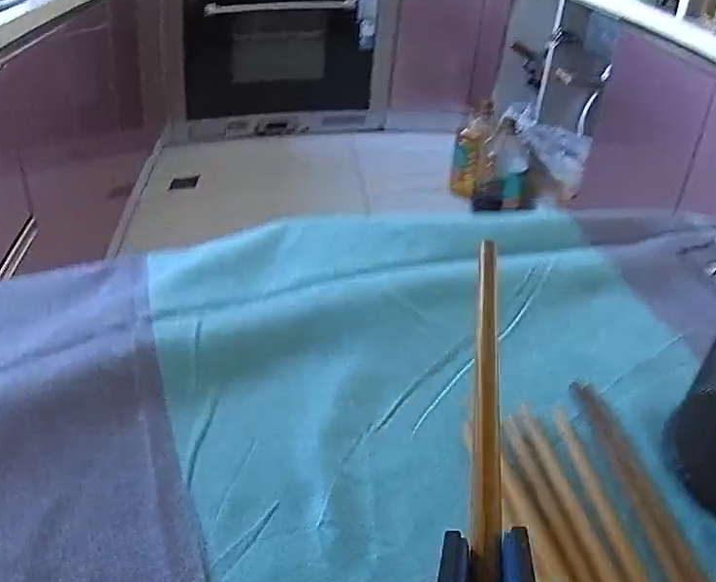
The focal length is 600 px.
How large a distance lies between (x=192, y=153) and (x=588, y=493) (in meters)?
2.298

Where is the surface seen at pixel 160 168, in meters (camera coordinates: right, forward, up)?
(-0.755, 2.156, 0.478)

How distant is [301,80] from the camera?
2267mm

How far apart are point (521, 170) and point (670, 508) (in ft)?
5.550

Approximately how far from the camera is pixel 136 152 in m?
2.019

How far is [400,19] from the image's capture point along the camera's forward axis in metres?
2.151

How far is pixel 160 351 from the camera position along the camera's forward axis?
215 mm

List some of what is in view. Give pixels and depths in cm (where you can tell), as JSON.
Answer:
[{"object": "oven", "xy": [281, 42], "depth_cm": 216.3}, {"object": "bamboo chopstick", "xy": [487, 391]}]

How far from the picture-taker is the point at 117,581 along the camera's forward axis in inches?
5.59

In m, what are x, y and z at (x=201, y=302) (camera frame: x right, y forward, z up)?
(-0.064, 0.240, -0.003)

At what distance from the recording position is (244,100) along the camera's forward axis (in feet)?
7.492

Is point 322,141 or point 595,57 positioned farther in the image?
point 322,141

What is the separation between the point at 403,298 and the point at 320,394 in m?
0.062

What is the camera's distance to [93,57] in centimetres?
146.4

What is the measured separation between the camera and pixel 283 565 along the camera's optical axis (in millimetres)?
149

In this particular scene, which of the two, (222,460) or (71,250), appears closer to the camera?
(222,460)

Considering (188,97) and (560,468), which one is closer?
(560,468)

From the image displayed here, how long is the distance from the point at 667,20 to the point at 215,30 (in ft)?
5.363
